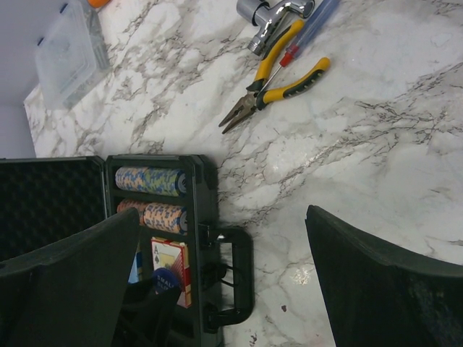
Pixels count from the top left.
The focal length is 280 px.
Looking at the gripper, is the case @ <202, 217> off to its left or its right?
Left.
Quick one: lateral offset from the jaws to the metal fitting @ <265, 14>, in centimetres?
Right by 4.3 centimetres.
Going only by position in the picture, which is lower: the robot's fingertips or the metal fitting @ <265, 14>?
The robot's fingertips.
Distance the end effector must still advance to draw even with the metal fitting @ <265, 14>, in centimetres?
Approx. 26.3 centimetres.
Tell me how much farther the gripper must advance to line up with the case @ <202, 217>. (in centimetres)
Approx. 12.3 centimetres.
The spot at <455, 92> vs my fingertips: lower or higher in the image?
Higher.
